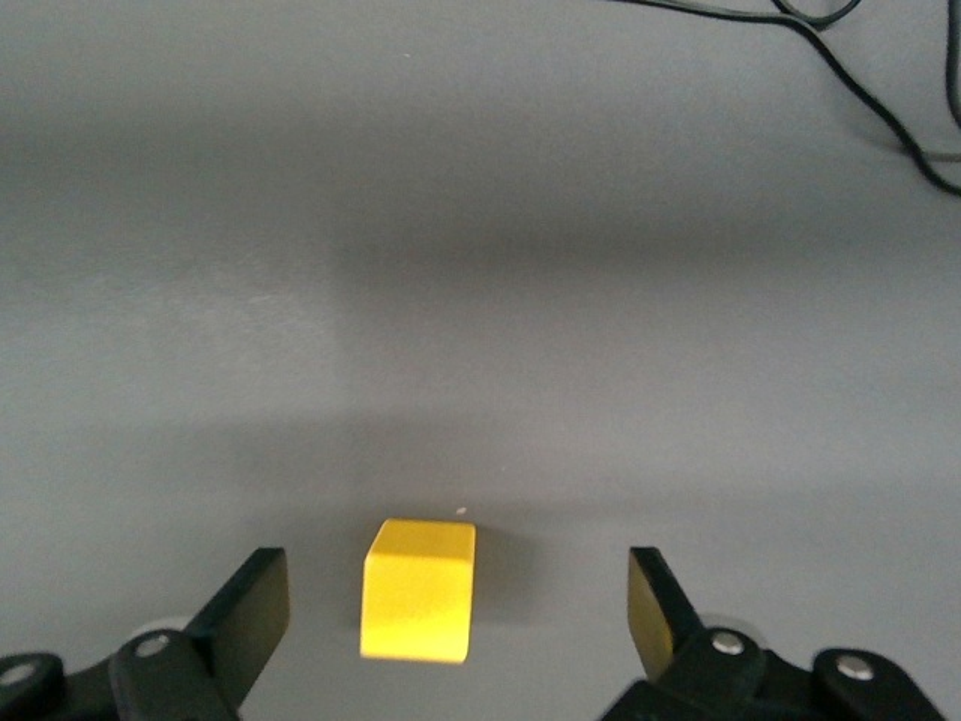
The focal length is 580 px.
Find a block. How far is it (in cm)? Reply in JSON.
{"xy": [419, 591], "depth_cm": 26.7}
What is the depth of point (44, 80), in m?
0.308
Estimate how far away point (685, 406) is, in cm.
31.3
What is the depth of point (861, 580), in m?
0.317
